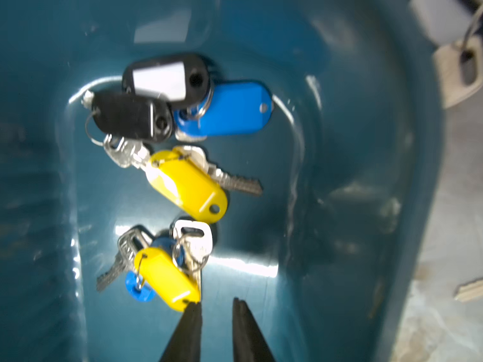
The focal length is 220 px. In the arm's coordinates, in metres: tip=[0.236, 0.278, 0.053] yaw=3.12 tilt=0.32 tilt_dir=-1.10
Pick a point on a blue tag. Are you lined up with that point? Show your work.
Blue tag: pixel (237, 113)
Spot straight below the gripper: (227, 270)
Gap right in the image ≈ 0.005 m
Gap up in the image ≈ 0.082 m
Image right, in the arm's axes = (cos(yaw), sin(yaw)) = (cos(3.12), sin(3.12)) = (-1.000, 0.022)
Image up, in the arm's axes = (-sin(yaw), cos(yaw)) = (-0.022, -1.000)
Move = gap right × image right + gap up × image up = 0.005 × (-1.000, 0.022) + 0.082 × (-0.022, -1.000) = (-0.007, -0.082) m
New position = tip + move = (0.236, 0.278) + (-0.007, -0.082) = (0.229, 0.196) m
Length of the move = √((-0.007)² + (-0.082)²) = 0.082 m
Lined up (within 0.02 m)? 0.082 ≥ 0.02, so no
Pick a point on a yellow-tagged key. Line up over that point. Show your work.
Yellow-tagged key: pixel (169, 282)
Spot straight below the gripper: (227, 270)
Gap right in the image ≈ -0.032 m
Gap up in the image ≈ -0.005 m
Image right, in the arm's axes = (cos(yaw), sin(yaw)) = (cos(3.12), sin(3.12)) = (-1.000, 0.022)
Image up, in the arm's axes = (-sin(yaw), cos(yaw)) = (-0.022, -1.000)
Move = gap right × image right + gap up × image up = -0.032 × (-1.000, 0.022) + (-0.005) × (-0.022, -1.000) = (0.032, 0.004) m
New position = tip + move = (0.236, 0.278) + (0.032, 0.004) = (0.268, 0.282) m
Length of the move = √(0.032² + 0.004²) = 0.032 m
Lined up already (within 0.02 m)? 0.032 ≥ 0.02, so no
